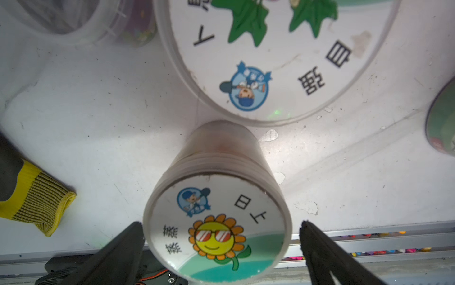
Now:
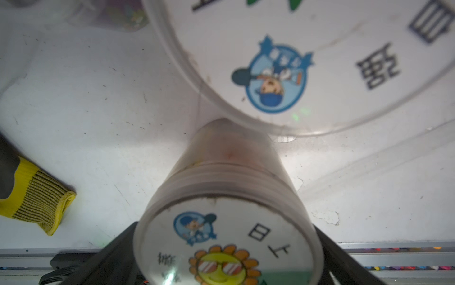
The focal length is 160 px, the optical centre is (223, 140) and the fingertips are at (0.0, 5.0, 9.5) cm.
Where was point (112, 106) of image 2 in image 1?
[115, 111]
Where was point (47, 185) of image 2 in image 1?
[49, 185]
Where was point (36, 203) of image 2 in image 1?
[37, 203]
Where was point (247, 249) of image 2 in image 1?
[234, 217]
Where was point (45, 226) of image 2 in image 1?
[44, 227]
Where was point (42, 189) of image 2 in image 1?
[44, 189]
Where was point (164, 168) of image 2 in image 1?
[162, 166]
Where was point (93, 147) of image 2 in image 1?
[96, 148]
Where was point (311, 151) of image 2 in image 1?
[290, 148]
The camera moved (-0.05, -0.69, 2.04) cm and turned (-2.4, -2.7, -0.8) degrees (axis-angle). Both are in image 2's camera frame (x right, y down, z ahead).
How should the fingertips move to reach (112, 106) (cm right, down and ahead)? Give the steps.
Same point in image 1: (115, 111)
Lens distortion: small
With the camera's turn undone = (115, 111) rotated by (2.4, 2.7, 0.8) degrees = (125, 104)
Shift in x = 125 - 112 = 13 px
Pixels from centre = 125 - 223 = -98 px
Depth = (focal length * move right - pixels from centre * move ahead) / shift = (160 * (-0.05) - (-98) * 2.04) / 13 = (-8 - (-199.92)) / 13 = 191.92 / 13 = 14.8 cm
Right of the camera: about -10.3 cm
Down from the camera: about -2.9 cm
From the fingertips = (right, down, depth) - fingertips = (-10.3, -2.9, 14.8) - (0.0, 5.0, 9.5) = (-10.3, -7.9, 5.3) cm
If I closed now, would that point be between the fingertips? no
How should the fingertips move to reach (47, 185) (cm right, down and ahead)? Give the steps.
Same point in image 1: (49, 185)
Lens distortion: small
With the camera's turn undone = (49, 185) rotated by (2.4, 2.7, 0.8) degrees = (66, 174)
Shift in x = 66 - 47 = 19 px
Pixels from centre = 66 - 223 = -157 px
Depth = (focal length * move right - pixels from centre * move ahead) / shift = (160 * (-0.05) - (-157) * 2.04) / 19 = (-8 - (-320.28)) / 19 = 312.28 / 19 = 16.4 cm
Right of the camera: about -18.1 cm
Down from the camera: about 4.3 cm
From the fingertips = (right, down, depth) - fingertips = (-18.1, 4.3, 16.4) - (0.0, 5.0, 9.5) = (-18.1, -0.7, 6.9) cm
If I closed now, would that point be between the fingertips? no
